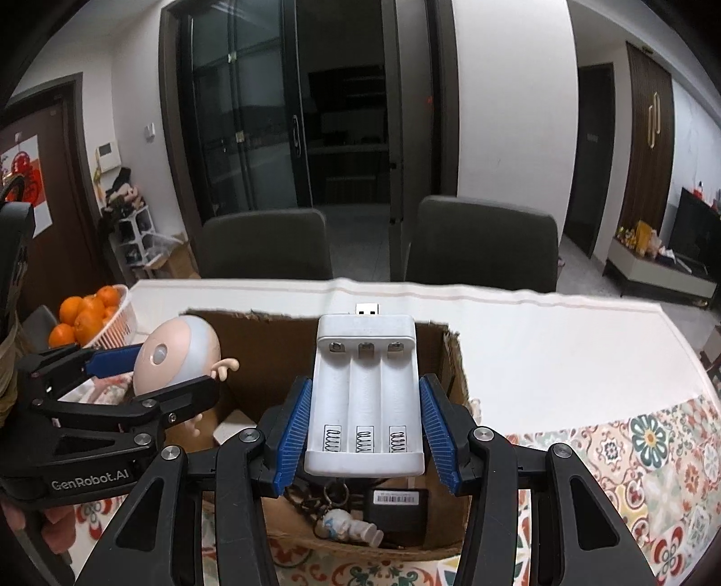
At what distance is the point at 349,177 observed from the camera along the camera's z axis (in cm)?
294.7

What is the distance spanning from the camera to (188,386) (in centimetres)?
11.3

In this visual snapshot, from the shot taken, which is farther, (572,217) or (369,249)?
(572,217)

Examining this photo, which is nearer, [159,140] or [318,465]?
[318,465]

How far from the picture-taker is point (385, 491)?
0.19 m

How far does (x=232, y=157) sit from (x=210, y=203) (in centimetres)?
34.0

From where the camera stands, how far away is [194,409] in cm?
11.0

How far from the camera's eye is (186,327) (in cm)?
14.0

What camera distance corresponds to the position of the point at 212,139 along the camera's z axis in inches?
46.46

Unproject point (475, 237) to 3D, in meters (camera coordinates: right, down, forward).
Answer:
(0.260, -0.172, 0.602)

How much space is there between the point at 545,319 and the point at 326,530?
44.2cm

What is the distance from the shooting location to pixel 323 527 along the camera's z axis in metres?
0.17

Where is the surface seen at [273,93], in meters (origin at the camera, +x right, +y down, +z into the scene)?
(-0.451, -1.077, 1.013)

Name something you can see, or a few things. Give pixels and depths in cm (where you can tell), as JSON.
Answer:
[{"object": "patterned mat", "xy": [654, 451]}, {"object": "white three-slot battery charger", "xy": [366, 397], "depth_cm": 11.4}, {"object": "small figurine keychain", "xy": [349, 528], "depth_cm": 16.0}]

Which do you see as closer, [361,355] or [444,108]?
[361,355]

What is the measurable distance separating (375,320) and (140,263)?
1.93 meters

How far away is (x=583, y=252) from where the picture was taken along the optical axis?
2.23 meters

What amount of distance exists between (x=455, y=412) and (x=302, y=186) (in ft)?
4.73
